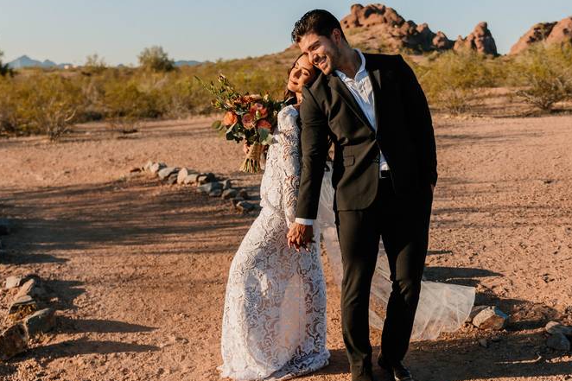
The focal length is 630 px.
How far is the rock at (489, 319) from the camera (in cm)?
464.8
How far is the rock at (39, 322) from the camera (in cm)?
502.7
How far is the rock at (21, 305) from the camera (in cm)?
544.9
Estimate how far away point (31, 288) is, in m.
5.840
